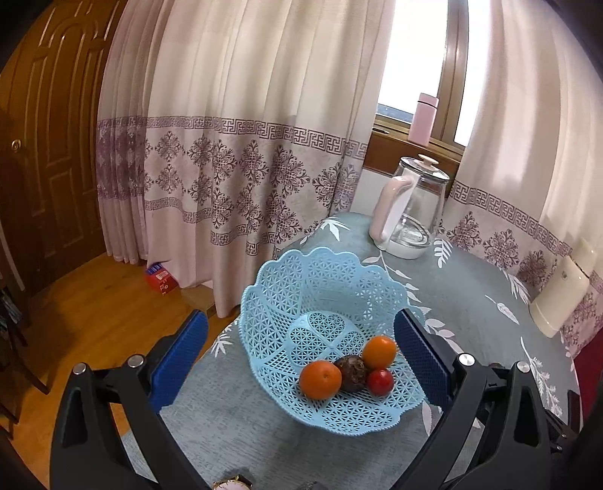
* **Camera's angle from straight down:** 58°
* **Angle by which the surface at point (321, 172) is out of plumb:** 3°
